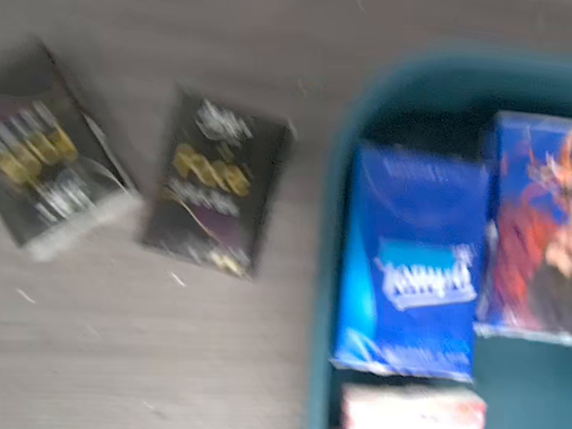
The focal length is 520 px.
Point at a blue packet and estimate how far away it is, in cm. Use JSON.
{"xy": [418, 201], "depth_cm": 18.6}
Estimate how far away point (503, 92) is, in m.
0.201
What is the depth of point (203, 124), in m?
0.210
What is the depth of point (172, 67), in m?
0.229
